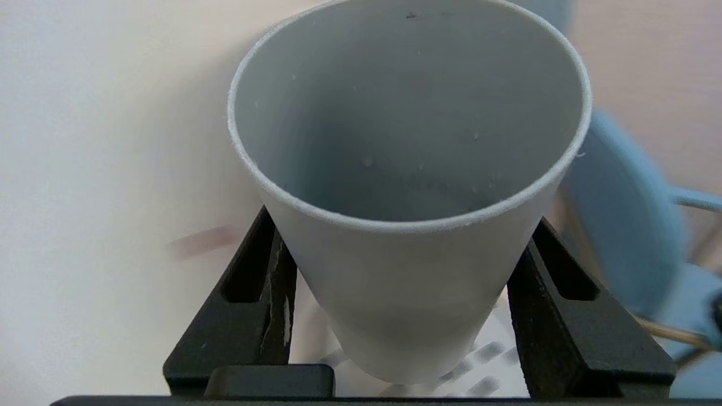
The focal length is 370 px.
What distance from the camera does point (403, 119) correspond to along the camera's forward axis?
122mm

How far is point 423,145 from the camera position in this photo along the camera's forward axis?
12.7 cm

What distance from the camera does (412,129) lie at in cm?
12.4

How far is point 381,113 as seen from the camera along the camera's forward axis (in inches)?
4.74

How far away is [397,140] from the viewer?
12.8 centimetres

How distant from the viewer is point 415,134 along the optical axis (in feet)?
0.41

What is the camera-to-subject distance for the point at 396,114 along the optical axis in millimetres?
121
